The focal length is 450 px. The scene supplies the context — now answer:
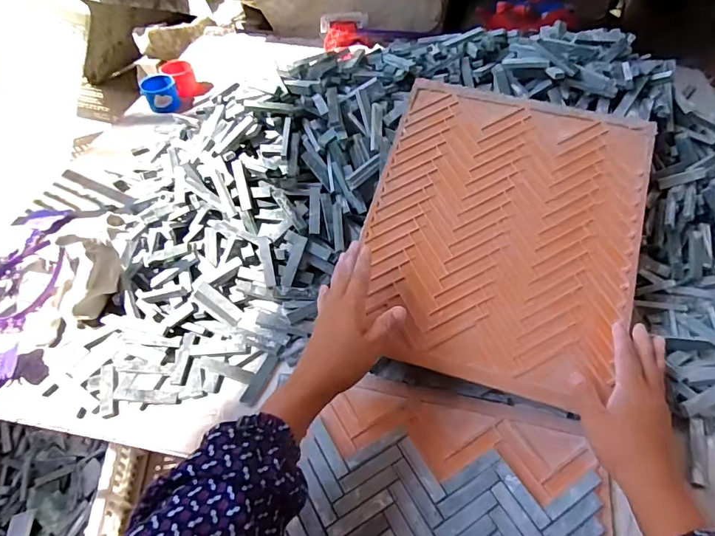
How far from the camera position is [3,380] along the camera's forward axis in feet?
1.685

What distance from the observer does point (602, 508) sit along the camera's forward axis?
403mm

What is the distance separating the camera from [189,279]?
567mm

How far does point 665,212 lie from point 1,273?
85.5 cm

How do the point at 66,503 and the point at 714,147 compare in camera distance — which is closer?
the point at 714,147

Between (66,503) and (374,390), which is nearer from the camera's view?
(374,390)

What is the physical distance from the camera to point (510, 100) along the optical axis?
566 millimetres

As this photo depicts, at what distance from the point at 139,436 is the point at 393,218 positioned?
1.200ft

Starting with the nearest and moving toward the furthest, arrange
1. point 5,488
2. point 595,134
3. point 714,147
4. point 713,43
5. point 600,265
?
1. point 600,265
2. point 595,134
3. point 714,147
4. point 5,488
5. point 713,43

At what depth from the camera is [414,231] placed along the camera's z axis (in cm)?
53.0

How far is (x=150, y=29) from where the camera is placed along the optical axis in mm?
1179

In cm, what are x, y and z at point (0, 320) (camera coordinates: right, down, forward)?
(-42.5, 6.2, 55.5)

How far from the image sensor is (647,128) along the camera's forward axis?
527 mm

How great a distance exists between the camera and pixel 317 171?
594mm

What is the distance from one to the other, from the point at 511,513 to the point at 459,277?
0.236 metres

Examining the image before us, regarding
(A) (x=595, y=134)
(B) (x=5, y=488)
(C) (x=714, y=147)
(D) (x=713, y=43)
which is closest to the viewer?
(A) (x=595, y=134)

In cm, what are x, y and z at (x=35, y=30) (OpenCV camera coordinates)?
(-123.4, -91.3, 178.4)

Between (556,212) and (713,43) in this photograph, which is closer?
(556,212)

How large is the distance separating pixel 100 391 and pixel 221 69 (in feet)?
2.361

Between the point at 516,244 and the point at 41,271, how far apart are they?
1.935ft

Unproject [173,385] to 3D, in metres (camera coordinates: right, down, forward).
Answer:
(-0.204, 0.131, 0.511)

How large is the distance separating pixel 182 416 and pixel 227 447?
203mm

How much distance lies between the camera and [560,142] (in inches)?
21.12
